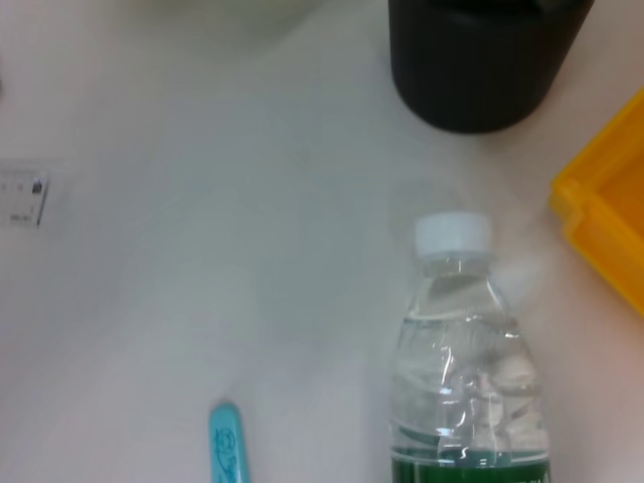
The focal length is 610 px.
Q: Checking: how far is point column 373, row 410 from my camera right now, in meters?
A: 0.272 m
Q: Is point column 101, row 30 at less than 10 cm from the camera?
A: No
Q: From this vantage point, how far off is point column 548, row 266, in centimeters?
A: 27.7 cm
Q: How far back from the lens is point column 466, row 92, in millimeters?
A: 251 mm
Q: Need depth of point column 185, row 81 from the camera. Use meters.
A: 0.320 m
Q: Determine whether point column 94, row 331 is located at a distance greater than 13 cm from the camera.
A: Yes
